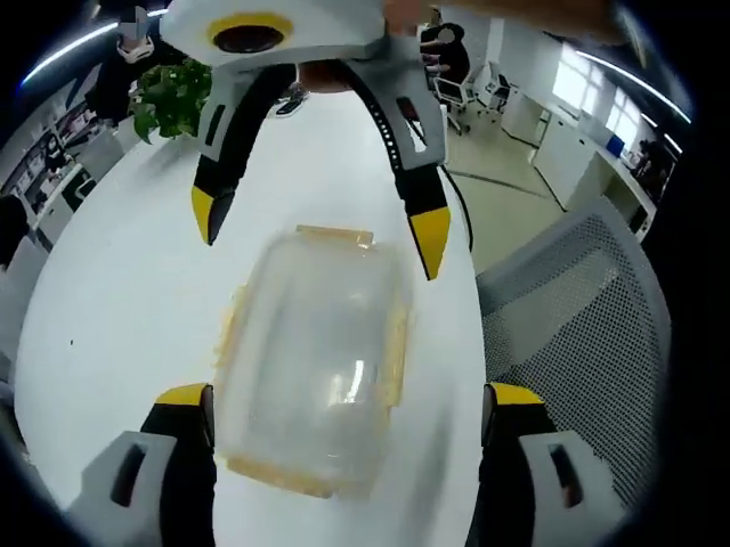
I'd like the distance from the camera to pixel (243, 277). 249 millimeters
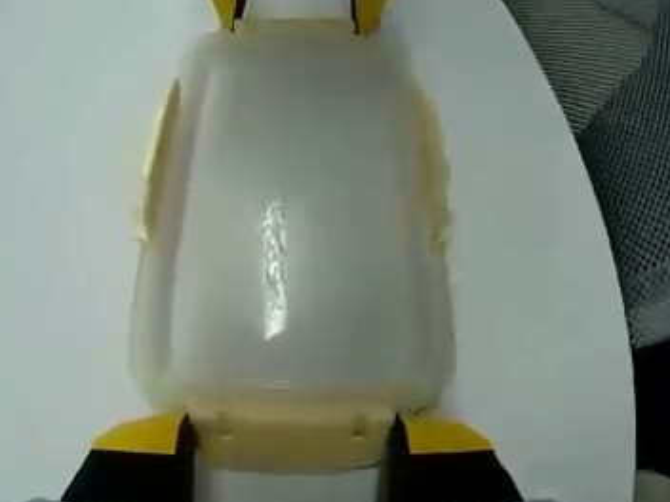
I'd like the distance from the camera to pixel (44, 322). 126 millimeters
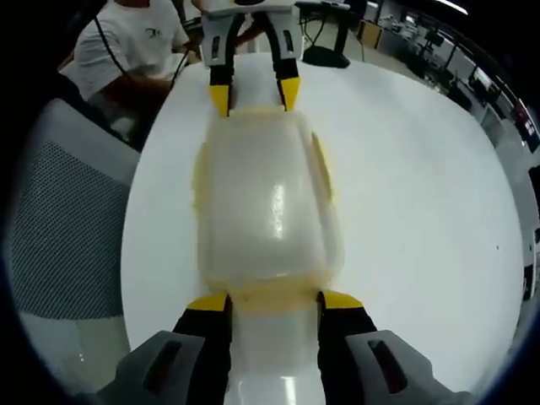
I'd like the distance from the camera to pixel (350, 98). 214 millimeters
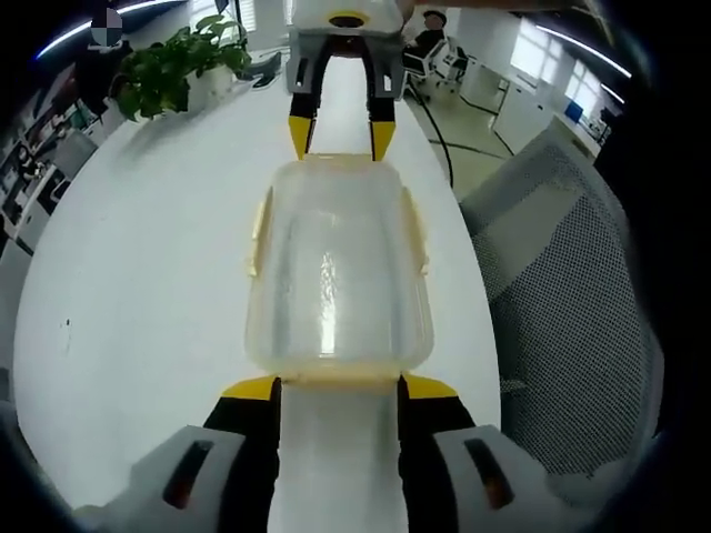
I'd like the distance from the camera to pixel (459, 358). 187 millimeters
